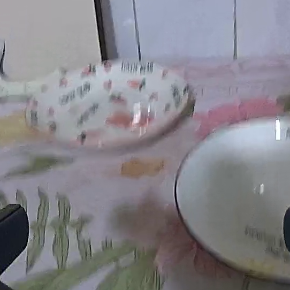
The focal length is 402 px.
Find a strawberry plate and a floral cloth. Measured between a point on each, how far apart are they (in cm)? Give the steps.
Strawberry plate: at (110, 102), depth ≈ 53.0 cm
Floral cloth: at (50, 212), depth ≈ 37.0 cm
Difference across the image ≈ 11.9 cm
Depth difference = 53.0 − 37.0 = 16.0 cm
Distance = √(difference across the image² + depth difference²) = √(11.9² + 16.0²) = 19.9 cm
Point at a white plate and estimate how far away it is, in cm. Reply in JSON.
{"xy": [254, 180], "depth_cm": 37.0}
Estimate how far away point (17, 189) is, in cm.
40.4
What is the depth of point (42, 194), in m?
0.393
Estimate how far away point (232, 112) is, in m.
0.495
